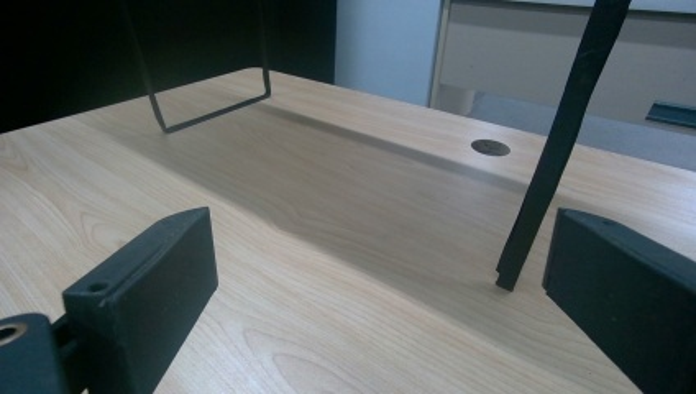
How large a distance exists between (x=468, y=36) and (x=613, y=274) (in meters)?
1.832

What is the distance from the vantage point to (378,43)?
1.977m

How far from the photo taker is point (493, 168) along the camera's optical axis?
55.2cm

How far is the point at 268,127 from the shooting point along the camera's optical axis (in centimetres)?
67.2

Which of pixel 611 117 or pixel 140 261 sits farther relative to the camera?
pixel 611 117

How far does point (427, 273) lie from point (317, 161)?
0.277m

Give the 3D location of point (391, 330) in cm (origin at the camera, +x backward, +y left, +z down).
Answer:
(-30.3, -3.7, 11.4)

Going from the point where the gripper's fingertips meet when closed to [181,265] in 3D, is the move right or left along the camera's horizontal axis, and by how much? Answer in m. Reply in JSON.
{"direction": "left", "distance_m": 0.046}

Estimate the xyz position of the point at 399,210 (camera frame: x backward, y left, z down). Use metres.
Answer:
(-0.451, -0.066, 0.018)

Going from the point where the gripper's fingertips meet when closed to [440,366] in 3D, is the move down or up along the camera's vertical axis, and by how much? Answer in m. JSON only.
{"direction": "down", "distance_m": 0.126}

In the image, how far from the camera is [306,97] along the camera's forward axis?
0.817 meters

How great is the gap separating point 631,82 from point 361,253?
5.096 ft

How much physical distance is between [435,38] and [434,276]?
66.64 inches

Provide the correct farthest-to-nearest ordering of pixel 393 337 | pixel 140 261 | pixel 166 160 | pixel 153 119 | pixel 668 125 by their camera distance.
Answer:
pixel 668 125 → pixel 153 119 → pixel 166 160 → pixel 393 337 → pixel 140 261

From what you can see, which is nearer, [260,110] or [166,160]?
[166,160]

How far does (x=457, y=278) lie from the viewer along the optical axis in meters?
0.355

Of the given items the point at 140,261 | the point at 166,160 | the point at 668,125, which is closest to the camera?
the point at 140,261

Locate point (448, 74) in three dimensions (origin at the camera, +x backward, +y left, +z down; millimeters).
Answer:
(-1797, -511, -617)

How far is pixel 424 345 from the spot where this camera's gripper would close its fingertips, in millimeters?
220

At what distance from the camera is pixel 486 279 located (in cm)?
35.6

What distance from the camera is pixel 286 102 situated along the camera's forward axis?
78.7 cm

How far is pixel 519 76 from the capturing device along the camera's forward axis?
160.2cm

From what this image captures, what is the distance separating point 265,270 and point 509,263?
238mm

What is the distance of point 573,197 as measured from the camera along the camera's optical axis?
1.607 ft

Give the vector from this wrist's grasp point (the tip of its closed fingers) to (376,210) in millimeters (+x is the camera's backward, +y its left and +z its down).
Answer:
(-340, -28, 11)

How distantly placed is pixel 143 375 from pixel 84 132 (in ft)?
2.407

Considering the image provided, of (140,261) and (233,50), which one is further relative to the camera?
(233,50)
